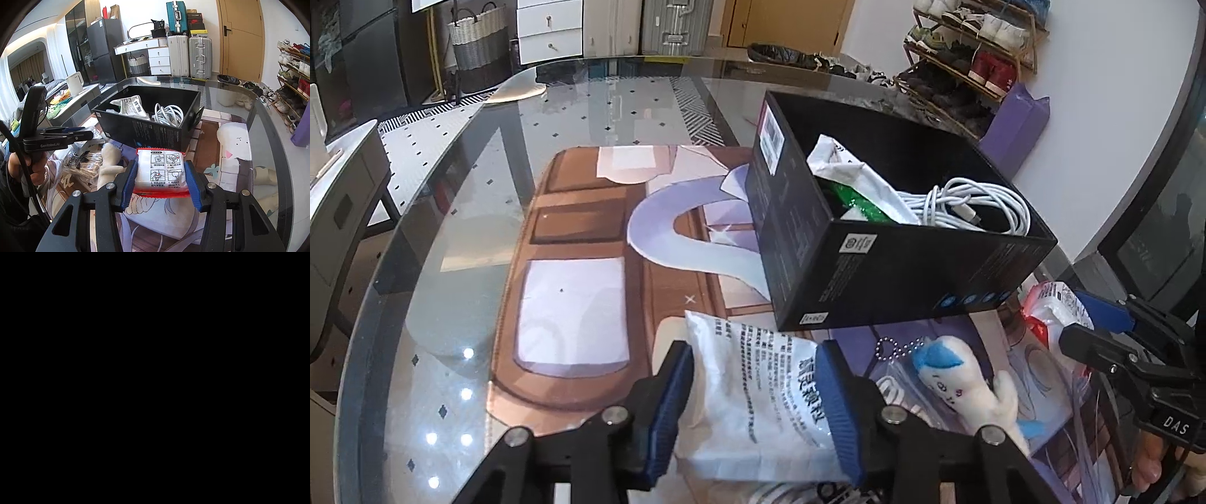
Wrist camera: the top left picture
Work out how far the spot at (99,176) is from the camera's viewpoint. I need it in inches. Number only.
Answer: 5.3
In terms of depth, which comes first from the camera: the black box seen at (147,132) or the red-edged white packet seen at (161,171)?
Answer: red-edged white packet
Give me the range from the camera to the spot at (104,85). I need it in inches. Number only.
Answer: 84.8
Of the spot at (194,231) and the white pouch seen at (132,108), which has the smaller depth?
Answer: spot at (194,231)
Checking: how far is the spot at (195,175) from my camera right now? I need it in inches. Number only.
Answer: 3.5
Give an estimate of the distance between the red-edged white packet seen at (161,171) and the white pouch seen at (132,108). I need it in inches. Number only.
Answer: 6.5
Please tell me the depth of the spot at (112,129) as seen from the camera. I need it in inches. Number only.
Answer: 8.3
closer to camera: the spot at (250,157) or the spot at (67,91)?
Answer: spot at (250,157)
